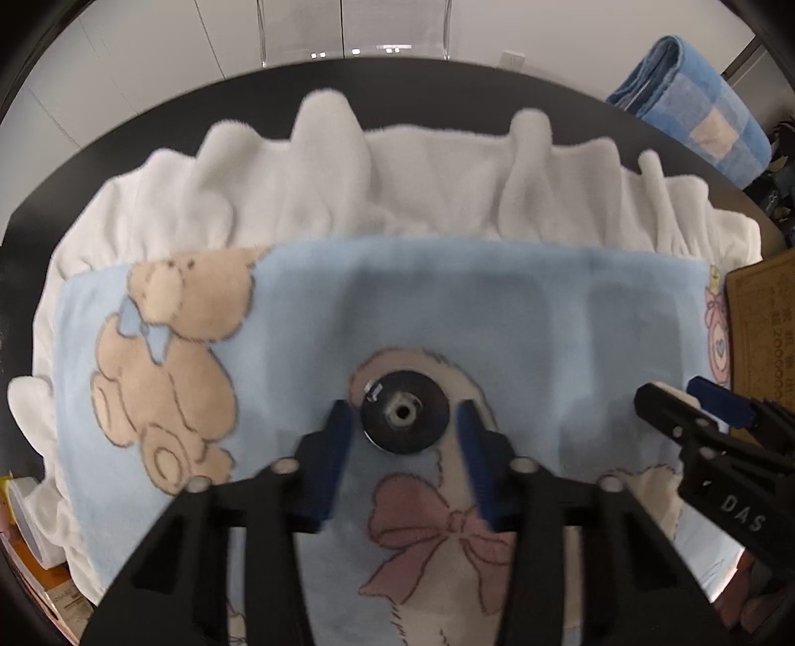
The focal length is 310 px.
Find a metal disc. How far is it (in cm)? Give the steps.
Position in the image: (404, 407)
Edges: (365, 432), (443, 392)
Apparent size = √((443 − 365)² + (432 − 392)²) = 88 px
Physical size ≈ 3.6 cm
Distance = focal length × physical size / apparent size = 310 × 3.6 / 88 = 12.7 cm
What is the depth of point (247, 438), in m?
0.115
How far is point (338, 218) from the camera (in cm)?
12.6
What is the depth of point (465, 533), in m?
0.117
